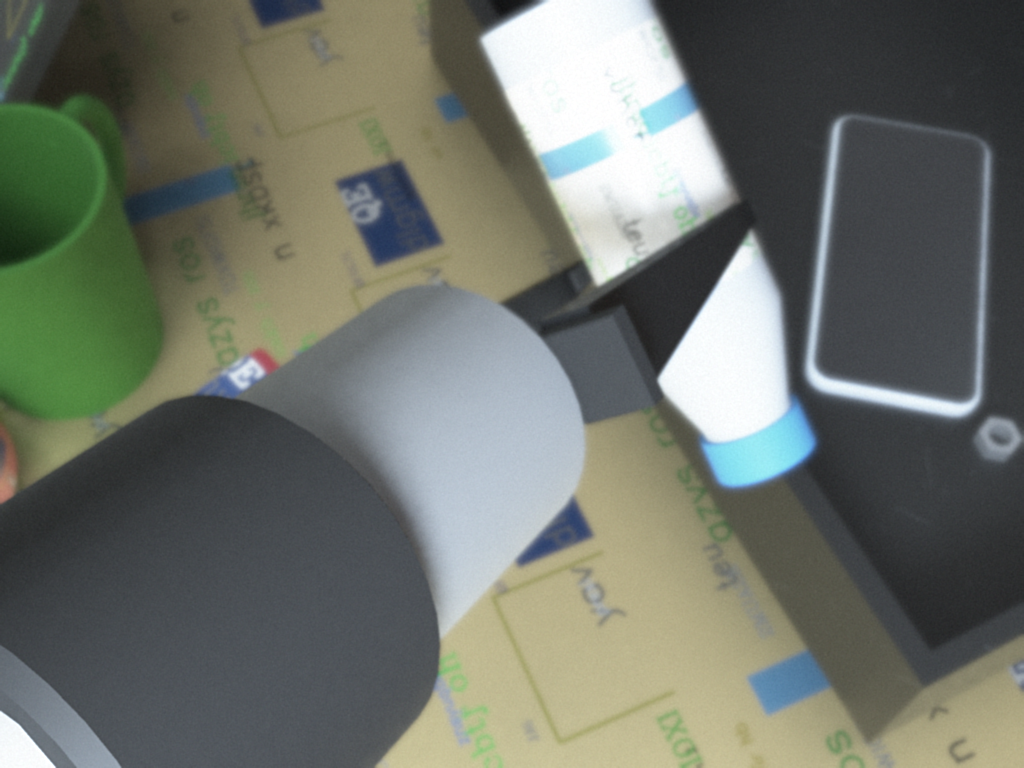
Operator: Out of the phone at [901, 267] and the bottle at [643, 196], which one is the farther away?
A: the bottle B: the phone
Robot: B
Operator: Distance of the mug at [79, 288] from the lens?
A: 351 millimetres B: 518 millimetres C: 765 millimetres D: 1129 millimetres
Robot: B
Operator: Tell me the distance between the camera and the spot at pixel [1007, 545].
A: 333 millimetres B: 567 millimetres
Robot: B
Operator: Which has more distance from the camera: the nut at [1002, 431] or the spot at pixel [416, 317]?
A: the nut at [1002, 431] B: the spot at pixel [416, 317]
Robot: A
